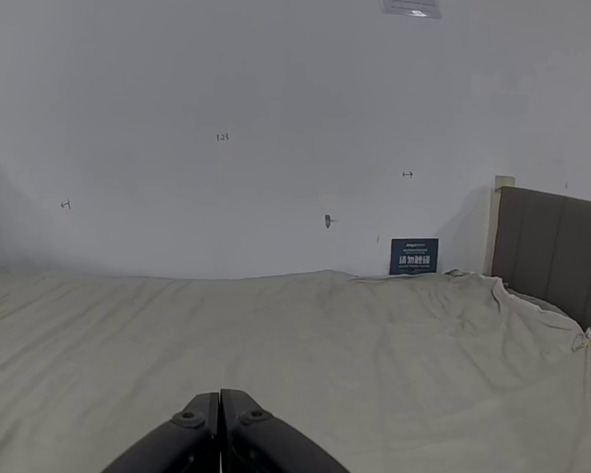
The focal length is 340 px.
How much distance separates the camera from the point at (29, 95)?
0.988 m or so.
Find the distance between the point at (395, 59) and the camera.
Depth: 1.016 m.
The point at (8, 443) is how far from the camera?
Approximately 0.291 m.
